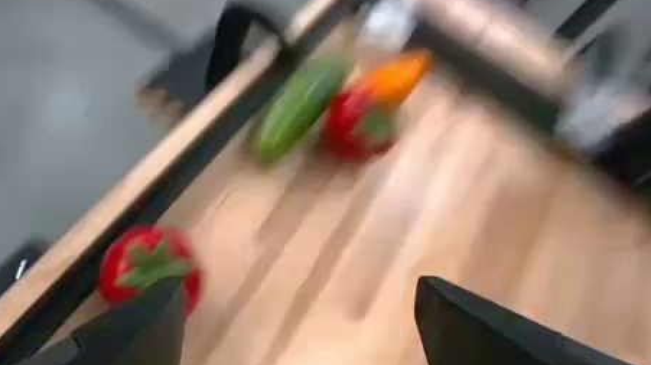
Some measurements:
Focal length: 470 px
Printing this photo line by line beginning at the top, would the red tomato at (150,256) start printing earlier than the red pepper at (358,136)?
No.

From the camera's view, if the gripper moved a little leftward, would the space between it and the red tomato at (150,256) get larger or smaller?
Smaller.

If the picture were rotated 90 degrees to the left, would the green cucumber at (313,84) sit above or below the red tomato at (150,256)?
Above.

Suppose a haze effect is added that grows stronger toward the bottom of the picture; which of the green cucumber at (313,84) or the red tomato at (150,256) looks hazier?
The red tomato.

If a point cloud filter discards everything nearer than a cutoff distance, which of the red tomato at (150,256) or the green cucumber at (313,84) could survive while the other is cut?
The green cucumber.

